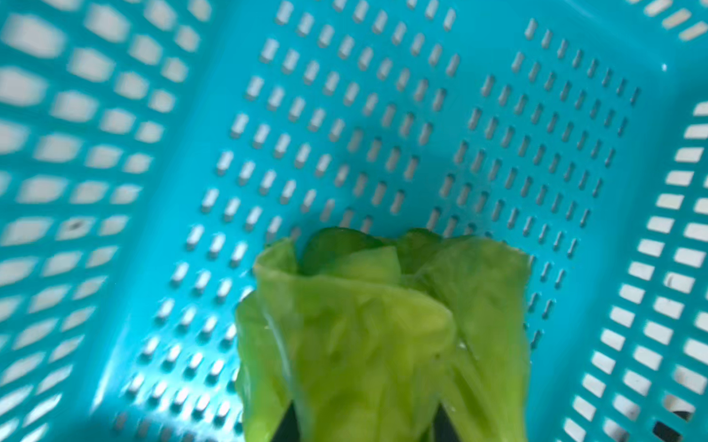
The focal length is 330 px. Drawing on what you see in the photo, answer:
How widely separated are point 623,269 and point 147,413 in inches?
9.02

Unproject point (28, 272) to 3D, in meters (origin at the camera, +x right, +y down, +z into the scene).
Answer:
(-0.096, 0.014, 0.098)

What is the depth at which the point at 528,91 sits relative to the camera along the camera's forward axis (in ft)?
0.502

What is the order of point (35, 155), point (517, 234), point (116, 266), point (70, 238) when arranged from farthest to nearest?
1. point (517, 234)
2. point (116, 266)
3. point (70, 238)
4. point (35, 155)

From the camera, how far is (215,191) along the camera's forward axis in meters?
0.136

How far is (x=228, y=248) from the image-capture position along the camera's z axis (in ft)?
0.457

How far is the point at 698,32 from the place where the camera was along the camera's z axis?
0.143m

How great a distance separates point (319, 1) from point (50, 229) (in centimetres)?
12.2

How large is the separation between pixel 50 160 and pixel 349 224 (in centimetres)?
10.0

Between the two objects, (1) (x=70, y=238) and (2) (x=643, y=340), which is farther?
(2) (x=643, y=340)

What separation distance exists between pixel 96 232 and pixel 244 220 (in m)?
0.049

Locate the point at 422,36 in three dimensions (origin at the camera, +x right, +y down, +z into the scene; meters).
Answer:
(0.031, -0.077, 0.143)

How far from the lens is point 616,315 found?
0.544 feet

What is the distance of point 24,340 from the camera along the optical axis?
0.349ft

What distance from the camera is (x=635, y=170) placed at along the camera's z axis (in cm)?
16.5

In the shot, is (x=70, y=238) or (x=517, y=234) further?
(x=517, y=234)

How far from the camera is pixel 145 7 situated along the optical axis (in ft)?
0.318

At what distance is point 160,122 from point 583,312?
212 mm

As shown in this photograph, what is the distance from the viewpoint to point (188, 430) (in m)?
0.145

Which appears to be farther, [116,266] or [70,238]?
[116,266]

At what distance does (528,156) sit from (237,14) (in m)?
0.142

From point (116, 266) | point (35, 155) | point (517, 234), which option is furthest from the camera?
point (517, 234)

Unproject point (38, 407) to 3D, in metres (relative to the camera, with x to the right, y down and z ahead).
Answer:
(-0.114, 0.063, 0.122)
